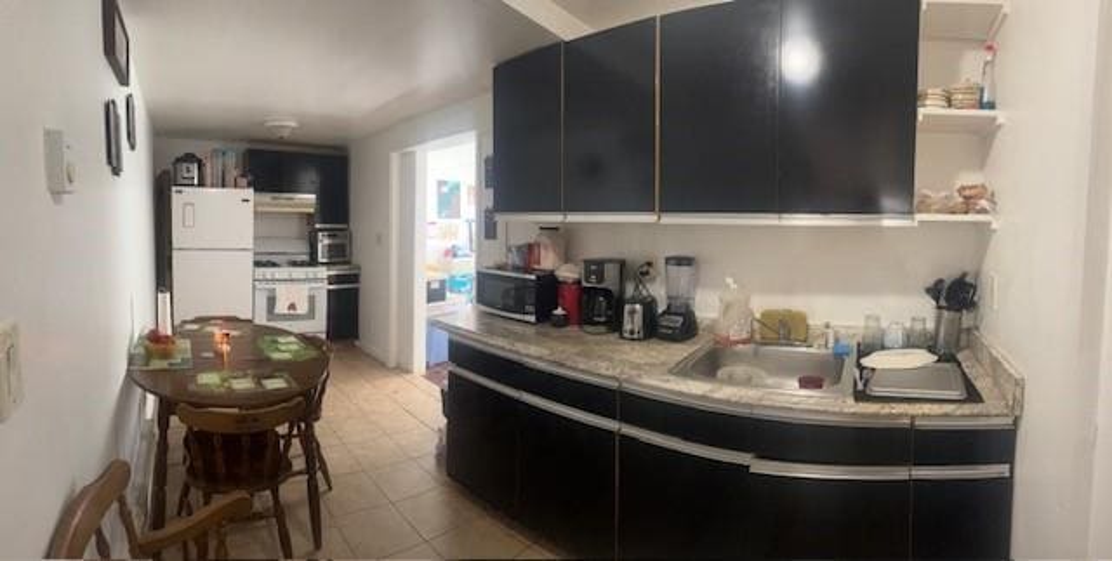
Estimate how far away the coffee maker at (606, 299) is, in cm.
239.8
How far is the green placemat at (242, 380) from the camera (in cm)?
210.2
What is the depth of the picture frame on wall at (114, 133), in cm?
189.1
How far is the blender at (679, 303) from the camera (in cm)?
232.0
